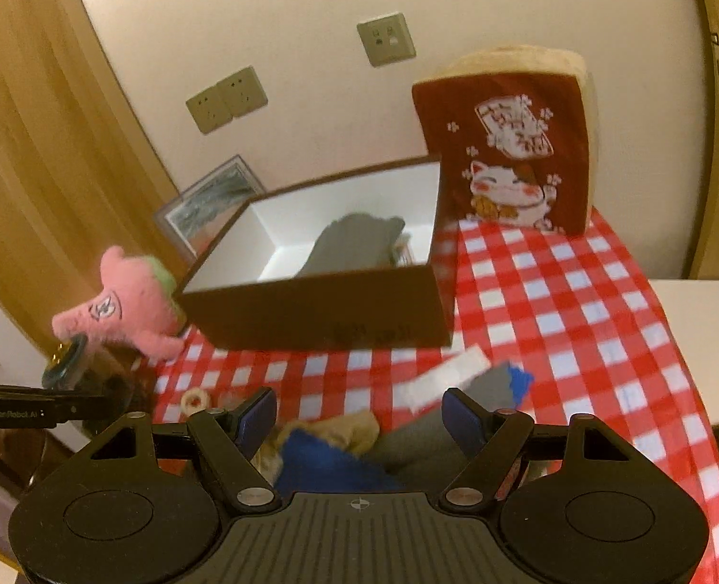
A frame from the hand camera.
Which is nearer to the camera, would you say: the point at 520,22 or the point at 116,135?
point at 520,22
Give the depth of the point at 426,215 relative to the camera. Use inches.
20.8
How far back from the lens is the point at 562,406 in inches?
10.6
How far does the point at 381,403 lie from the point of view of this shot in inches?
13.6
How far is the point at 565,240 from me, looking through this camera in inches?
16.3
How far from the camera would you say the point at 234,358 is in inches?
18.5
